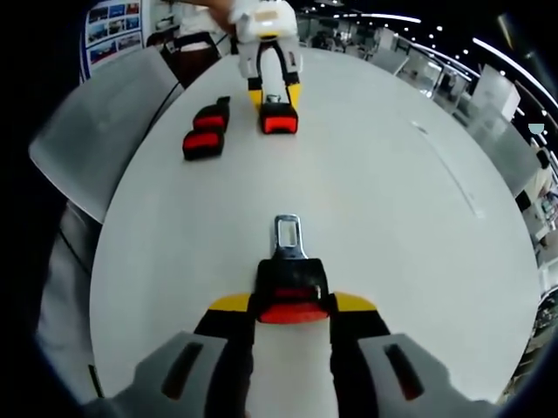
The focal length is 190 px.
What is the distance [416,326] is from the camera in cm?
11.7

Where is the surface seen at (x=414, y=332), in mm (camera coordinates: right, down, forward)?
(121, 112, 114)

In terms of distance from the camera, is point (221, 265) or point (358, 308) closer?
point (358, 308)

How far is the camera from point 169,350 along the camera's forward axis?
0.045 m

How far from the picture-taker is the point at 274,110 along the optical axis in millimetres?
233

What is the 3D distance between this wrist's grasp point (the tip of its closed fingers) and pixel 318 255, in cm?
4.6

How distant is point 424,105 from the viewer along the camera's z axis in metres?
0.517

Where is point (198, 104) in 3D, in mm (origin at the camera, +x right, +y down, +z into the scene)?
(-187, -231, 312)

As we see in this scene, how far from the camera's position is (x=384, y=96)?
45.0cm

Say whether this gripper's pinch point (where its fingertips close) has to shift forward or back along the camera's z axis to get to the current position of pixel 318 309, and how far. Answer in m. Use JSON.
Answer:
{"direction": "back", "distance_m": 0.021}

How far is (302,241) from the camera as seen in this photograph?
0.530 ft

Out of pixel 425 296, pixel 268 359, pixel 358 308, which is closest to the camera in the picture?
pixel 358 308

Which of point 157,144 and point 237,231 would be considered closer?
point 237,231

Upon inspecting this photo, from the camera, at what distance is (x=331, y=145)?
0.243m

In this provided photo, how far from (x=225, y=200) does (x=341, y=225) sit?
11.8cm

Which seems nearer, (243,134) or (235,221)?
(235,221)

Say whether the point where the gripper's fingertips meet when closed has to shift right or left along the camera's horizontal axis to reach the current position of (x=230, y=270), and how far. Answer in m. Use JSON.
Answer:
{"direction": "left", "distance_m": 0.050}

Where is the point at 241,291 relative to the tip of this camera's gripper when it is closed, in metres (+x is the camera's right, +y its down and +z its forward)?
(-0.039, 0.001, 0.009)

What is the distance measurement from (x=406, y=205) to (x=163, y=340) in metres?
0.294

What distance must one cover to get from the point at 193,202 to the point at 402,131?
402 millimetres

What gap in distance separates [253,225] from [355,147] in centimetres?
18.8

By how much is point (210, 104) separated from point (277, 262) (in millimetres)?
354

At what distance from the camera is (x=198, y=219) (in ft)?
0.547

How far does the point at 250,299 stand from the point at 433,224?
23.1 cm

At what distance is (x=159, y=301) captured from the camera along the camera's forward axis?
0.391 ft

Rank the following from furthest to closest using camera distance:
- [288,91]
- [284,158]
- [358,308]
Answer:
1. [288,91]
2. [284,158]
3. [358,308]

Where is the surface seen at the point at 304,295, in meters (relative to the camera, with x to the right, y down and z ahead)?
(0.012, 0.052, 0.108)
